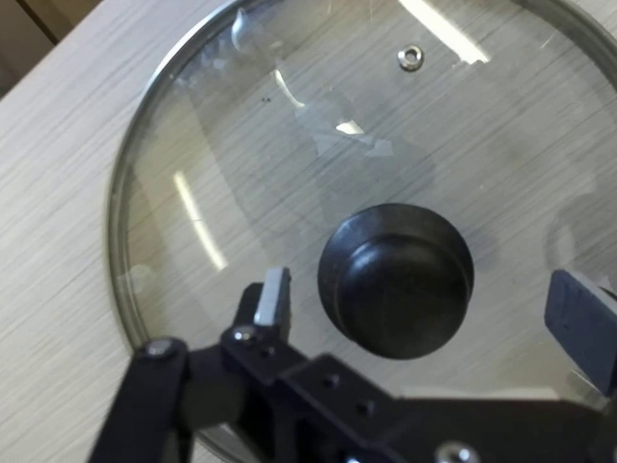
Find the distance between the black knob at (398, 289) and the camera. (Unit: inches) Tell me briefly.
Approximately 6.4 inches.
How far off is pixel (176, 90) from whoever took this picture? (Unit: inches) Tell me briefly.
Roughly 8.3 inches from the viewpoint.
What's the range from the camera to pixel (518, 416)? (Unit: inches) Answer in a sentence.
Pixel (518, 416) sits about 3.5 inches away.
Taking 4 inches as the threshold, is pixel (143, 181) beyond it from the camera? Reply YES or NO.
YES
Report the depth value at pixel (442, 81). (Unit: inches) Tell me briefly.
Looks like 7.8 inches.
